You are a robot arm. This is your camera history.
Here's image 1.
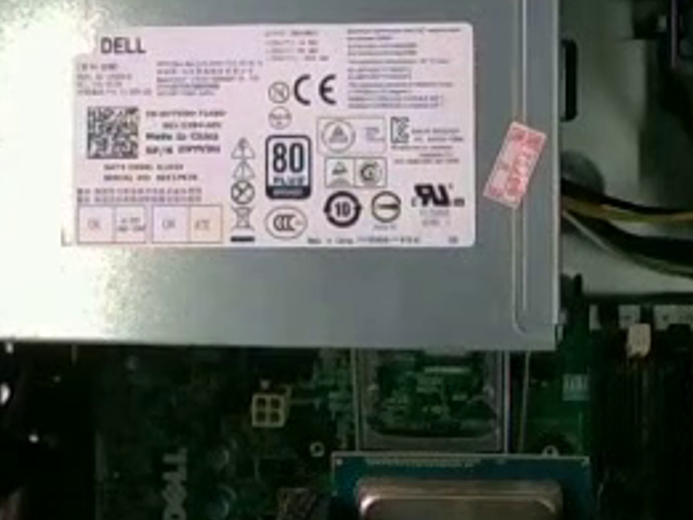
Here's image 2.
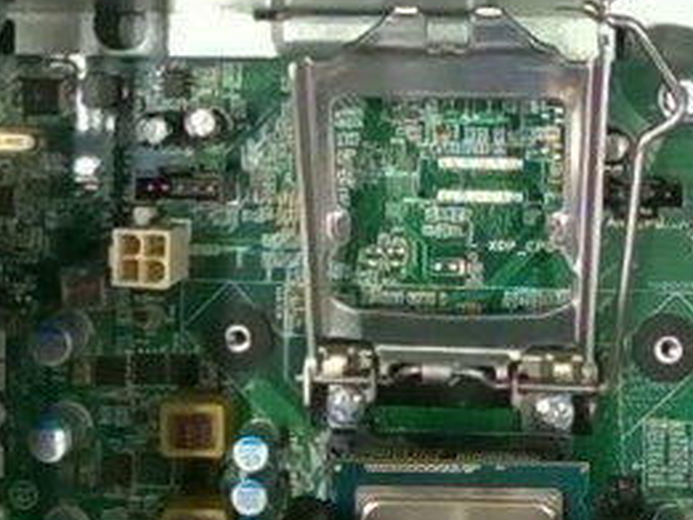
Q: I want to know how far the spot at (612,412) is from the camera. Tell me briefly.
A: Estimated at 185 millimeters.
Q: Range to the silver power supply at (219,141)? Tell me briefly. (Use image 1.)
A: The silver power supply at (219,141) sits about 202 millimeters away.
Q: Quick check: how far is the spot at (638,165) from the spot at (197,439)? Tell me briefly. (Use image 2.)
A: approx 88 millimeters
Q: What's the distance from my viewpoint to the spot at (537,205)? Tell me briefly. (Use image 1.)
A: Looks like 197 millimeters.
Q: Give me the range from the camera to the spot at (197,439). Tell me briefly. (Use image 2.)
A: Roughly 187 millimeters from the viewpoint.
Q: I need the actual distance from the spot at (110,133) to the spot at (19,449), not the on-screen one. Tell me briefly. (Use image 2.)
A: Just about 59 millimeters.
